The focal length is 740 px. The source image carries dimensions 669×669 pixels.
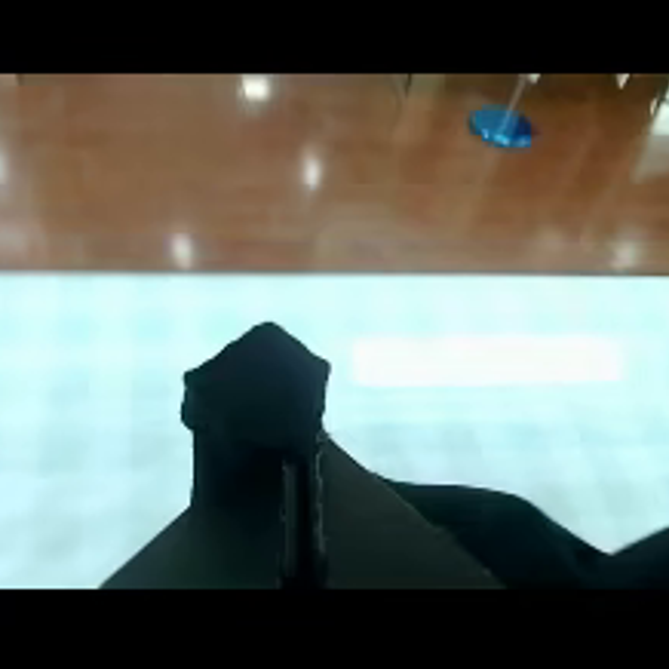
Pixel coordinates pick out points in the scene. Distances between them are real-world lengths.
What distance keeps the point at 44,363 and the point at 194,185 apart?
1.042 ft

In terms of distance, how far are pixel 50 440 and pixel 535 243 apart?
0.640m

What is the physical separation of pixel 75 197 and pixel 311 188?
29.1 centimetres

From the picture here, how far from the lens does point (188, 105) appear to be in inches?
39.87

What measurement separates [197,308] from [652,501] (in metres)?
0.502

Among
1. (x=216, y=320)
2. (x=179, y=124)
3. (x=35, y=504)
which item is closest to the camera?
(x=35, y=504)

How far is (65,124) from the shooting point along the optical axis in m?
0.935

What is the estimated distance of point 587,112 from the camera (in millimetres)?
1210

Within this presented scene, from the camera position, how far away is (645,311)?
36.32 inches

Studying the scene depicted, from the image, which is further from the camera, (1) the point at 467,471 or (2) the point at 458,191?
(2) the point at 458,191

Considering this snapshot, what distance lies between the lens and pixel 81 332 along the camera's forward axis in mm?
727

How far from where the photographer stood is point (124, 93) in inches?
39.39

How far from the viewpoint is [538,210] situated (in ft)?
3.324

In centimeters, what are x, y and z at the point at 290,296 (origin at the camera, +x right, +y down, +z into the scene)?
(-4.9, -4.3, 81.8)

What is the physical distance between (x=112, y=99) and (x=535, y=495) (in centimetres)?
73.4

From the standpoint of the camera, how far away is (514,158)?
3.553 feet

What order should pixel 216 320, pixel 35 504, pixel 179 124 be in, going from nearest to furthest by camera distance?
1. pixel 35 504
2. pixel 216 320
3. pixel 179 124

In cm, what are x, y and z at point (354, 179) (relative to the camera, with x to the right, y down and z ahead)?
(2.6, -20.5, 98.0)

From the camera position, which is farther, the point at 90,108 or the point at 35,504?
the point at 90,108

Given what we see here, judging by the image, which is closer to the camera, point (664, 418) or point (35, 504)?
point (35, 504)

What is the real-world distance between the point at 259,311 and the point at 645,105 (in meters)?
0.841

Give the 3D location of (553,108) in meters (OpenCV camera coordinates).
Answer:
(0.351, -0.361, 1.195)

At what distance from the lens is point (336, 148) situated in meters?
1.015
